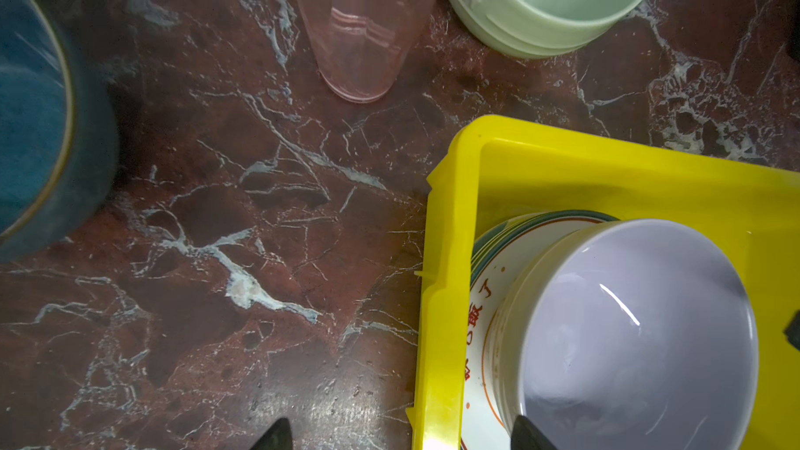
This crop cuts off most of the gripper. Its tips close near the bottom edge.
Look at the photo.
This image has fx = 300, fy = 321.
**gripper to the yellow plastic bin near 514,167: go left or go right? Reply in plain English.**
In the photo, the yellow plastic bin near 514,167 is found to the right of the gripper.

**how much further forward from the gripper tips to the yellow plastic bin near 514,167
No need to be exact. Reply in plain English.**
Counting only the direction the gripper points, the yellow plastic bin near 514,167 is ahead of the jaw tips by 11 cm.

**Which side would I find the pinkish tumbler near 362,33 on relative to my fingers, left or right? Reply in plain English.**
The side of the gripper that the pinkish tumbler near 362,33 is on is the left.

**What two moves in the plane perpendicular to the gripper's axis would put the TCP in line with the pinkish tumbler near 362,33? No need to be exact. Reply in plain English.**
To line the gripper up with the pinkish tumbler near 362,33 in its own frame, it should move 2 cm left and 12 cm up.

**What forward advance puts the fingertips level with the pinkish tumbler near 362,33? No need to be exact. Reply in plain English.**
The fingertips would draw even with the pinkish tumbler near 362,33 after a forward move of 11 cm.

